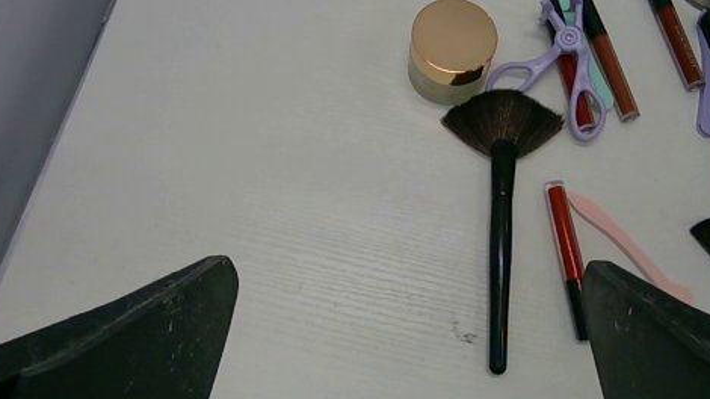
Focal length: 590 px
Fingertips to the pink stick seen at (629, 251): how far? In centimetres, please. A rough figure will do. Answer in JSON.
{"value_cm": 27}
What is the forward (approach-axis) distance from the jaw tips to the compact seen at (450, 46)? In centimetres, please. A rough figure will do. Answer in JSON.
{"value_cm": 23}
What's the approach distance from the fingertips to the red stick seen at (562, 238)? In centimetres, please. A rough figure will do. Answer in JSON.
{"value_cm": 14}
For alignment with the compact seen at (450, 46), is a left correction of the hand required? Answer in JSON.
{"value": false}
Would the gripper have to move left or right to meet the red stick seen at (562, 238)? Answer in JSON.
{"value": "right"}
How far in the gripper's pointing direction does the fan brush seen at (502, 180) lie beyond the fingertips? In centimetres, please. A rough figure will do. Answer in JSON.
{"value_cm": 17}
